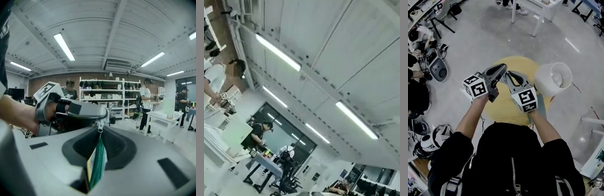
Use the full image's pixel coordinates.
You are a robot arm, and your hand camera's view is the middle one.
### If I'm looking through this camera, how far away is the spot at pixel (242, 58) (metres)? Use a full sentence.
The spot at pixel (242, 58) has a depth from the camera of 4.289 metres.

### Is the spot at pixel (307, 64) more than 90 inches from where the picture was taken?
yes

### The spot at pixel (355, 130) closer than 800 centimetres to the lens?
yes

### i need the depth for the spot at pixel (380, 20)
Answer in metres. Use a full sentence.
The spot at pixel (380, 20) lies at roughly 1.418 metres from the camera.

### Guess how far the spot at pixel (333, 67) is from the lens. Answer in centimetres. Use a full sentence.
From the viewpoint of this photo, the spot at pixel (333, 67) is 261.5 centimetres away.

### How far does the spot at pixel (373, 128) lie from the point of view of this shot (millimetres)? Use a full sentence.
In camera coordinates, the spot at pixel (373, 128) has a depth of 2949 millimetres.

